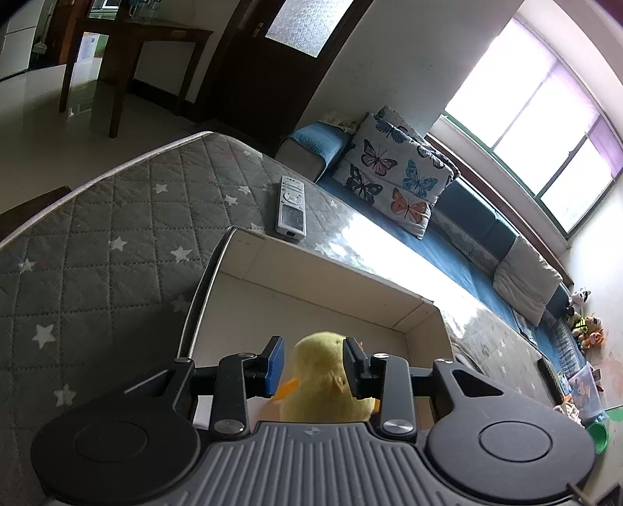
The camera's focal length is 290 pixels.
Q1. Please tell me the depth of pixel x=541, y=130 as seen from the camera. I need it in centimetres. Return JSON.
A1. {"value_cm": 182.1}

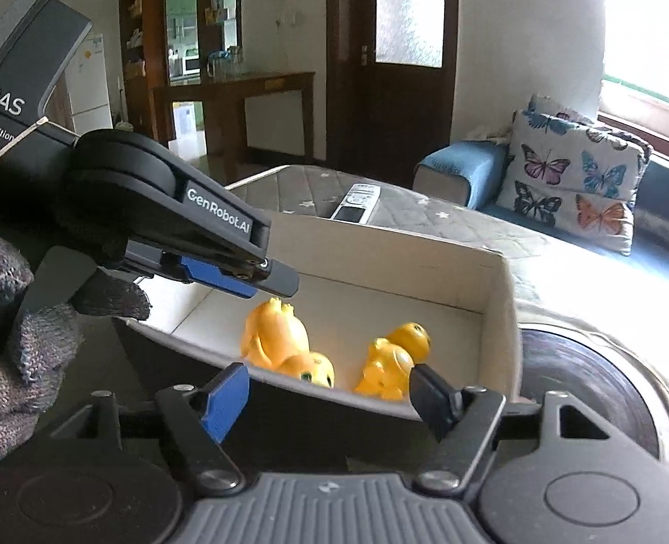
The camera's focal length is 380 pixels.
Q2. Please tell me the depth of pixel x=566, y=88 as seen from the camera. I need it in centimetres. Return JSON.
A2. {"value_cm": 141.3}

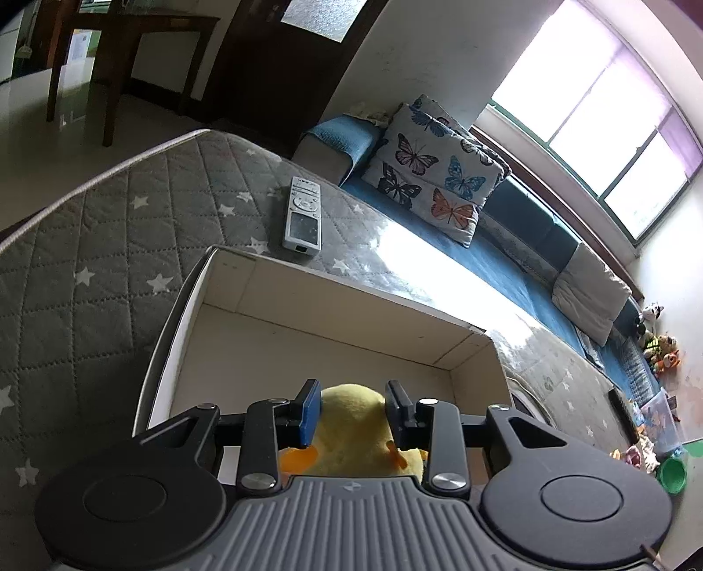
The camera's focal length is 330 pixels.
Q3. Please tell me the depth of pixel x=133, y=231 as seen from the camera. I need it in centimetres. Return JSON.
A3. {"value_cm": 26.9}

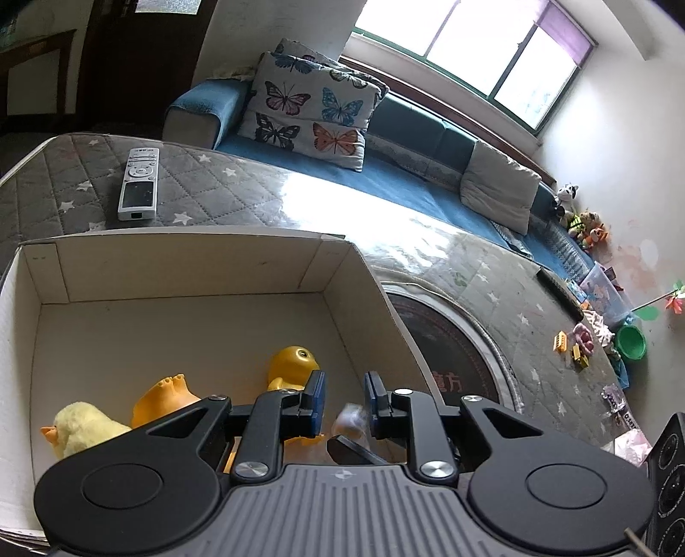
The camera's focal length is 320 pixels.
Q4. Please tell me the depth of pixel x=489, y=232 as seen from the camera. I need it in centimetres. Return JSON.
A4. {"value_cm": 167.0}

